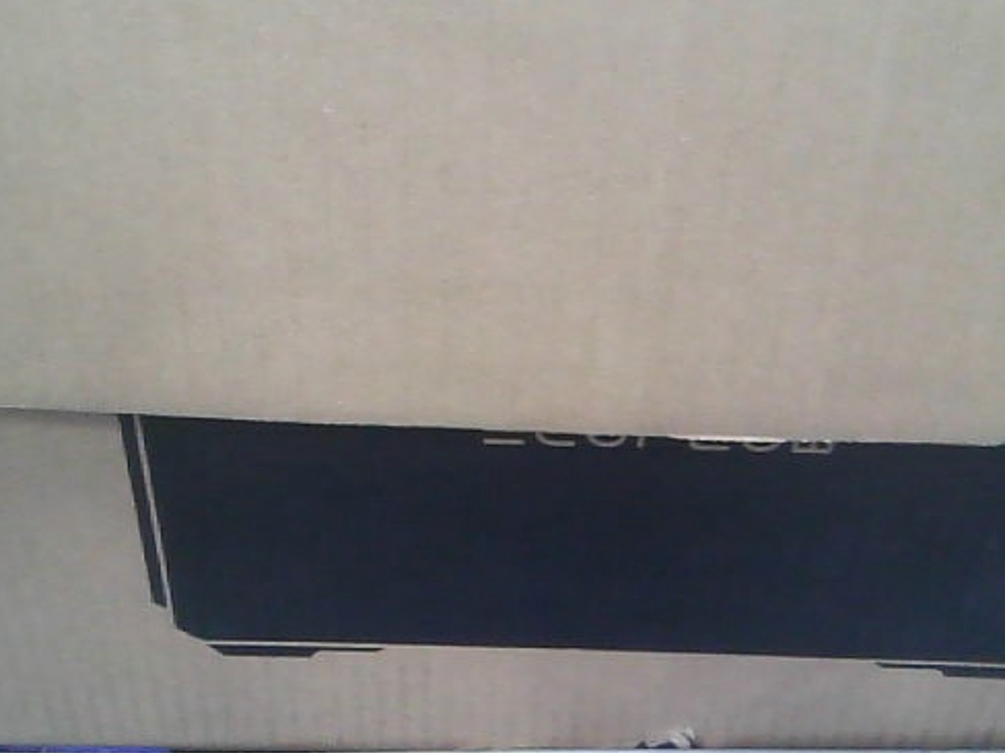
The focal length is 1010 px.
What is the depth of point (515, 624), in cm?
27.1
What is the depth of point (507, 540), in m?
0.256
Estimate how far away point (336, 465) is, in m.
0.244
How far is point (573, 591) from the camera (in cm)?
26.4
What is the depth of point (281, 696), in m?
0.283
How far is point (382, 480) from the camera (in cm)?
24.6
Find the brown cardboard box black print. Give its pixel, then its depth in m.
(340, 431), 0.240 m
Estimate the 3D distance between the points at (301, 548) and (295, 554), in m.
0.002
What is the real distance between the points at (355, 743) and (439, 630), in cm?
5.0
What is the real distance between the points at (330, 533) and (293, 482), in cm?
1.7
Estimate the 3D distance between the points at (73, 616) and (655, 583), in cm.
15.4
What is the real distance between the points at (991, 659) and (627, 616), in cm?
10.1
